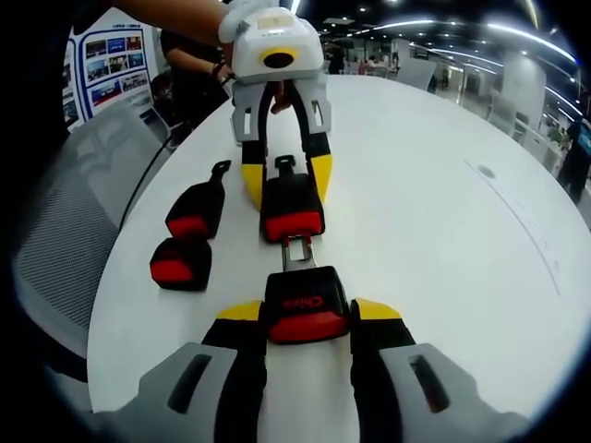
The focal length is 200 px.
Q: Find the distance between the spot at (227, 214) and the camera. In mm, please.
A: 202
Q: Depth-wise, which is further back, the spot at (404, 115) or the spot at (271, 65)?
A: spot at (404, 115)
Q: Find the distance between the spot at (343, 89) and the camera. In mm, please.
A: 736
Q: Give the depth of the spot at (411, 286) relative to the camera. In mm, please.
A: 127
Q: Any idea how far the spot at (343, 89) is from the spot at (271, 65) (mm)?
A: 807
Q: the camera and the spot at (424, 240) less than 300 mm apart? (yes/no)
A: yes
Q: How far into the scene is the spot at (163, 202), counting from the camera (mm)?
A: 234
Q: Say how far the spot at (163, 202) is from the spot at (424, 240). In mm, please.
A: 328
